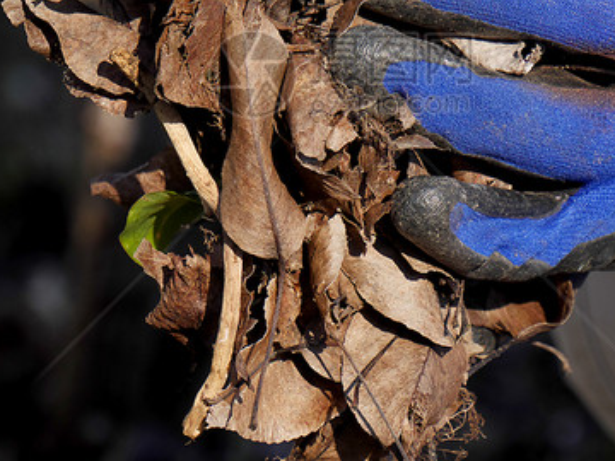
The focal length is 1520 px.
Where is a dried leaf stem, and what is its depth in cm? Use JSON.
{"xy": [188, 156], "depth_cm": 44.0}
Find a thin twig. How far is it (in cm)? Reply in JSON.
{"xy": [219, 340], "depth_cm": 43.3}
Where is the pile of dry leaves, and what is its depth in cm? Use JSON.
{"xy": [277, 116], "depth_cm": 42.7}
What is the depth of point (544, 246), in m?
0.447
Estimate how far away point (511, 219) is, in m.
0.446
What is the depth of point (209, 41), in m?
0.422
